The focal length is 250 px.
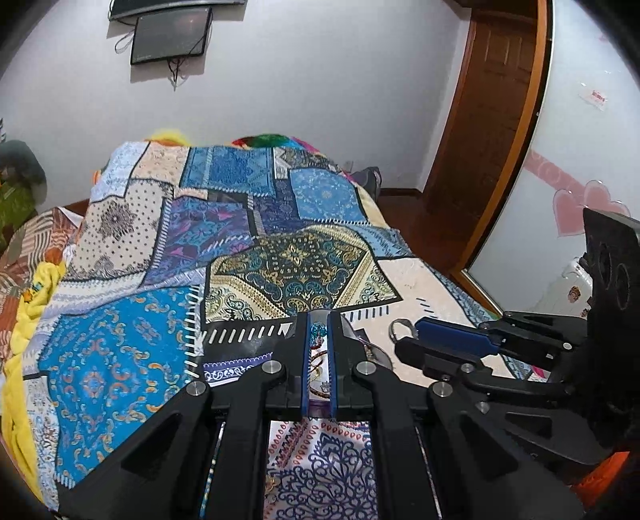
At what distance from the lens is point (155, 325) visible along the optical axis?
0.215 meters

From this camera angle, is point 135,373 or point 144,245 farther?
point 144,245

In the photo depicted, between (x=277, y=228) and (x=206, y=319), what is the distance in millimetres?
234

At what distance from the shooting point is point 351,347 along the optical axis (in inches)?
3.57

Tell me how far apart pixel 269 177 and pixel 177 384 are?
0.591 meters

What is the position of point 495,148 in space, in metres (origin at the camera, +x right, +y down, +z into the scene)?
(1.275, -0.799, 1.333)

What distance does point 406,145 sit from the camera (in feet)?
5.932

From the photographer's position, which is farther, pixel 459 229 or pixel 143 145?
pixel 459 229

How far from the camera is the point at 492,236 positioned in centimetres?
102.4

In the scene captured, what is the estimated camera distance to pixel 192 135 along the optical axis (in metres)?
1.106

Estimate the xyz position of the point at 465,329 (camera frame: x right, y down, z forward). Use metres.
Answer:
(0.086, 0.043, 0.125)

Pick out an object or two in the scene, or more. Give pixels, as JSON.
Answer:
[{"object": "yellow cloth", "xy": [32, 296]}, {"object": "bangle", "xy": [401, 330]}]

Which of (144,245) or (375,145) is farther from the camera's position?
(375,145)

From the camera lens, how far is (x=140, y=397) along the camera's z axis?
146 millimetres

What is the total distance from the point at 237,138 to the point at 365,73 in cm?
93.1

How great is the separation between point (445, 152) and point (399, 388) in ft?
7.286

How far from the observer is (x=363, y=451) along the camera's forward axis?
148 mm

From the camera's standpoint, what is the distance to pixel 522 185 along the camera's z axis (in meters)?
0.818
